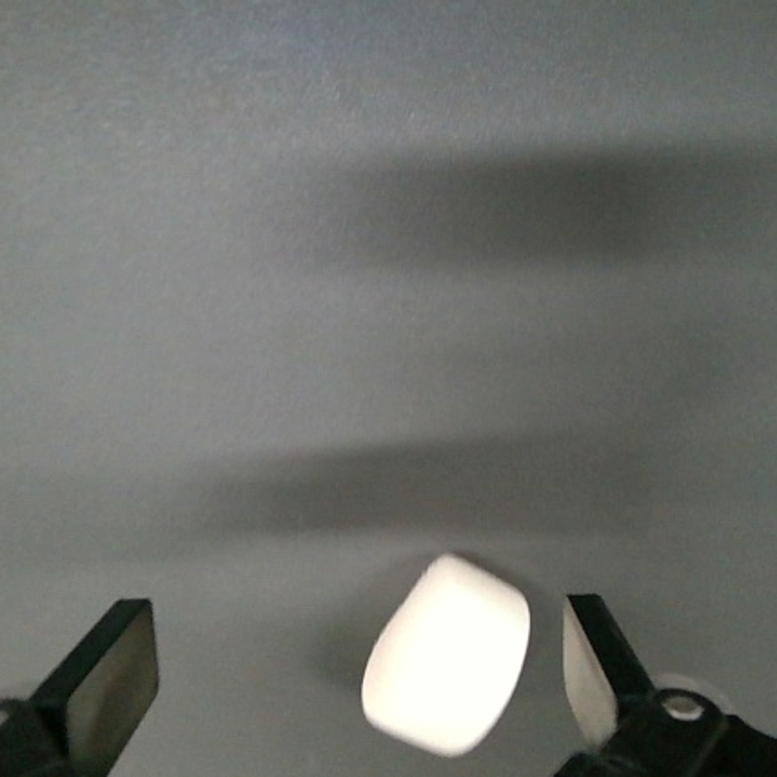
<question>alignment move for the bun at (445, 654)? I need it in inches.</question>
<answer>Right: 0.9 in, then down: 1.2 in.</answer>
<question>Along the gripper's forward direction, how far do the fingertips have left to the bun at (445, 654)? I need it in inches.</question>
<answer>2.1 in.</answer>
